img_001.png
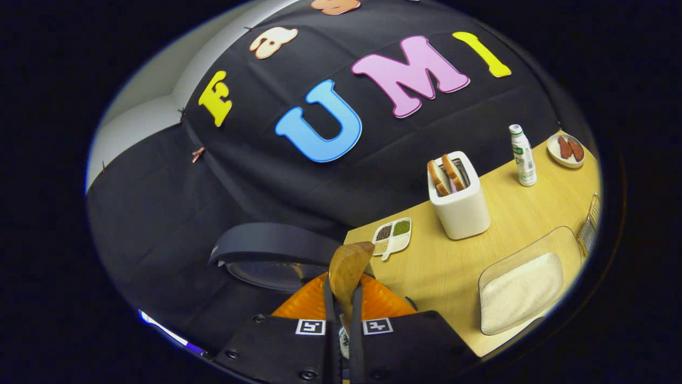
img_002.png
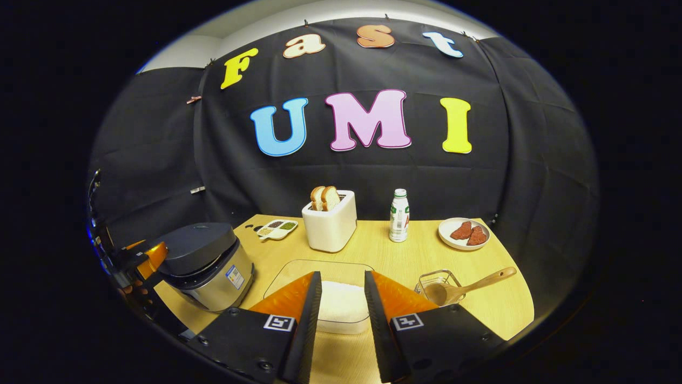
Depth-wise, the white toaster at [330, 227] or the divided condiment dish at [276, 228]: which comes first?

The white toaster.

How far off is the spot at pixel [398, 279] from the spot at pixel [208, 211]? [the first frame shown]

104.3cm.

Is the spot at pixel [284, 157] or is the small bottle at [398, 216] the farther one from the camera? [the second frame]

The spot at pixel [284, 157].

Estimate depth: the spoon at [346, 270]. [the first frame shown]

11.2cm.

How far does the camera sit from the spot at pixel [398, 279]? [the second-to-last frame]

39.3cm.

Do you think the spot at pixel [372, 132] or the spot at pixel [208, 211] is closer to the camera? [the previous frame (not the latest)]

The spot at pixel [372, 132].

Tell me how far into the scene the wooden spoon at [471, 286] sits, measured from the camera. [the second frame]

18.7cm.

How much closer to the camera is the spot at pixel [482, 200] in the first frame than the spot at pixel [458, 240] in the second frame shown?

19.9cm.

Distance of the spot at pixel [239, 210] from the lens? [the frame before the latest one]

81.6cm.

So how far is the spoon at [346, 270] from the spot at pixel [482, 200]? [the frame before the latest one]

34.1cm.

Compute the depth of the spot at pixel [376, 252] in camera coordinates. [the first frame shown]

53.7cm.

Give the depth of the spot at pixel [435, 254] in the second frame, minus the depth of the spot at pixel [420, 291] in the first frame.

13.3cm.

